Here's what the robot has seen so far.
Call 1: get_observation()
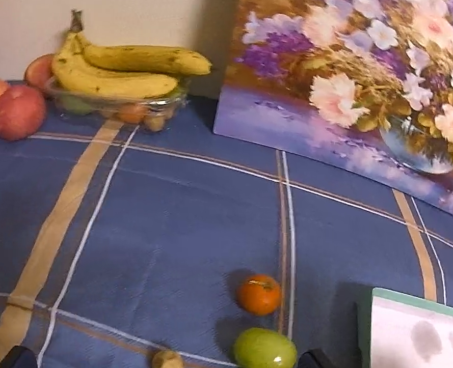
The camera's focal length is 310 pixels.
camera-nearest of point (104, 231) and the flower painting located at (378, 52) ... Point (104, 231)
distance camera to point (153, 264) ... 10.4 inches
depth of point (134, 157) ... 14.1 inches
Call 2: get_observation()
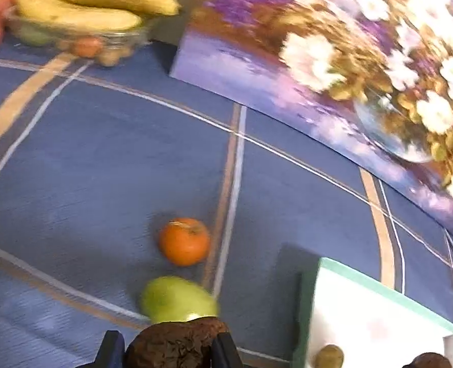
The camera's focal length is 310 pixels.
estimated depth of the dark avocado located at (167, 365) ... 3.7 inches
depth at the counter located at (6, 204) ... 7.7 inches
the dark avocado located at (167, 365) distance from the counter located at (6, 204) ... 7.3 inches
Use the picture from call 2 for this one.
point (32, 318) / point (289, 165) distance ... 11.9 inches
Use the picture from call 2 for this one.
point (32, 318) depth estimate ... 6.2 inches
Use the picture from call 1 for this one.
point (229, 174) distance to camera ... 14.7 inches
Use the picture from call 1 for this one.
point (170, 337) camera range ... 8.8 inches
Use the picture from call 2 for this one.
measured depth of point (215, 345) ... 3.8 inches
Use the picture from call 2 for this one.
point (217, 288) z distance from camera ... 9.1 inches
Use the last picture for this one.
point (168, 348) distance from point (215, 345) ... 0.7 inches
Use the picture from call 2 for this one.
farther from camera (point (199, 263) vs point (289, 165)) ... Point (289, 165)
